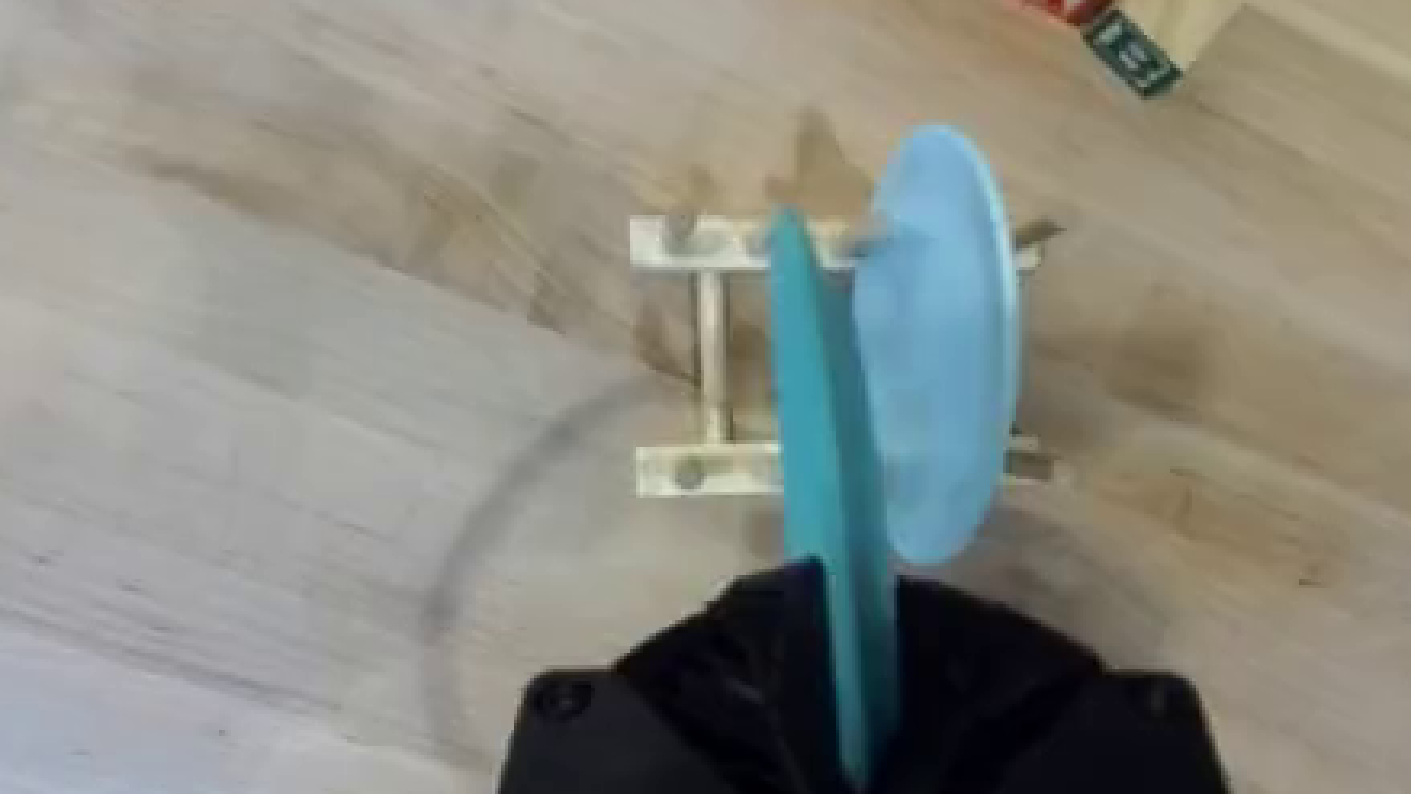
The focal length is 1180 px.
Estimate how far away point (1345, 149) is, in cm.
40.0
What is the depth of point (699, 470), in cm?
35.7
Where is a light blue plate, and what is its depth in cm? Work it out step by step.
Position in the image: (940, 290)
Endpoints: (926, 127), (949, 557)
Apparent size = √((949 - 926)² + (557 - 127)²) = 431 px
Physical size ≈ 11.0 cm
Distance from the camera = focal length · physical size / apparent size = 1180 · 11.0 / 431 = 30.1 cm
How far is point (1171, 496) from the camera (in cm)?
40.0
